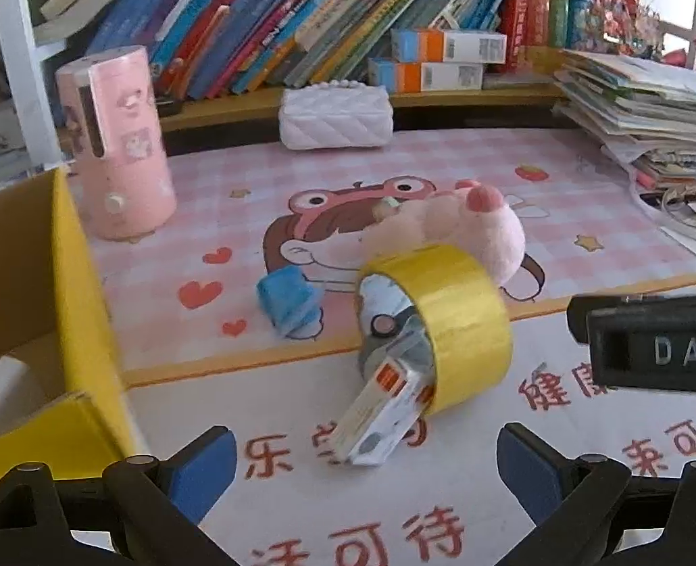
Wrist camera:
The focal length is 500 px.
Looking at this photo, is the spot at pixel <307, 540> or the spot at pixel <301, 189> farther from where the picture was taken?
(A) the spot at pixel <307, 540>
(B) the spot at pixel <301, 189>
(B) the spot at pixel <301, 189>
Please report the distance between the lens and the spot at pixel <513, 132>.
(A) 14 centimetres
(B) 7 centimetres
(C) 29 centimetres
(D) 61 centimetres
(D) 61 centimetres
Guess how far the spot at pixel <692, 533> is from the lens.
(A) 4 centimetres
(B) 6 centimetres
(B) 6 centimetres
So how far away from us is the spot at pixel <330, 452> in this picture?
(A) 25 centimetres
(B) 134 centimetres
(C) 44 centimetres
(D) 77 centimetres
(A) 25 centimetres
